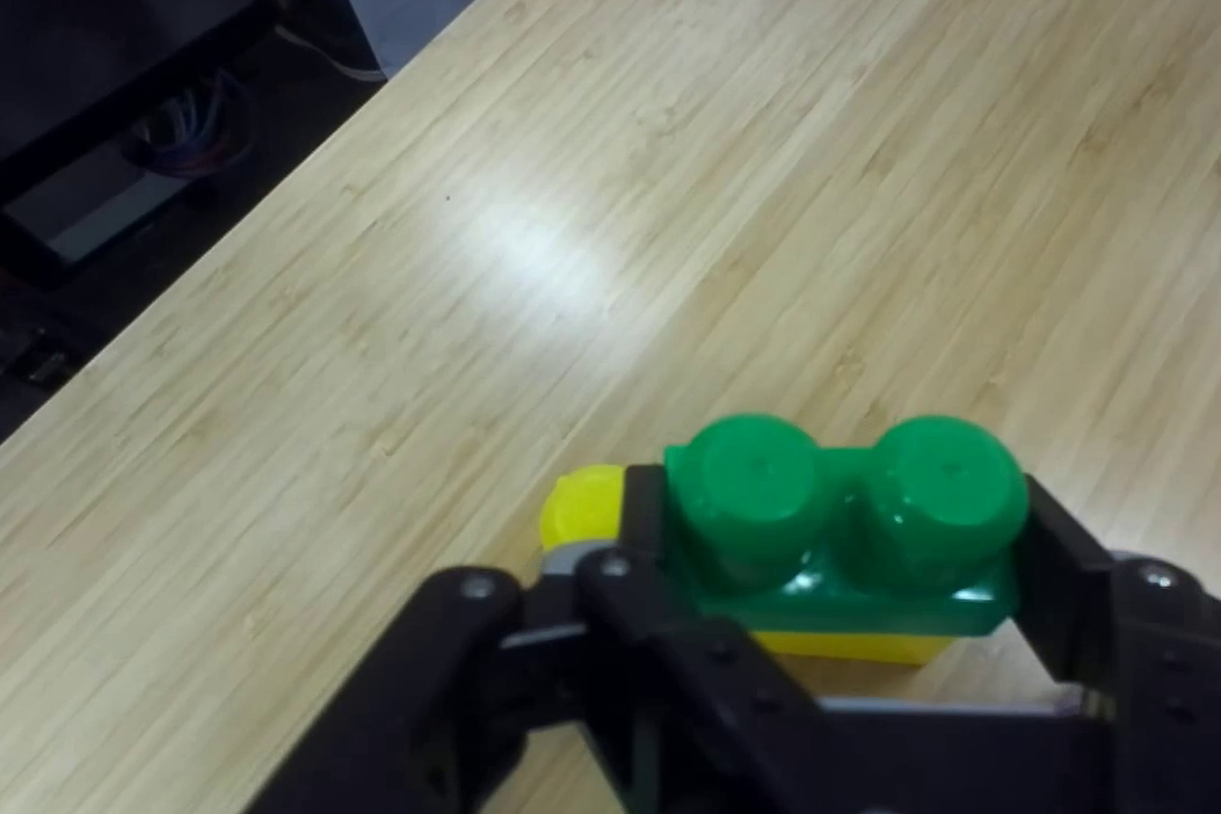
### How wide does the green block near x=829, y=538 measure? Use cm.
3.2 cm

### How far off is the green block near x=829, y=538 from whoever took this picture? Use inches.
5.8 in

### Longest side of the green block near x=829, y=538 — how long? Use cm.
5.5 cm

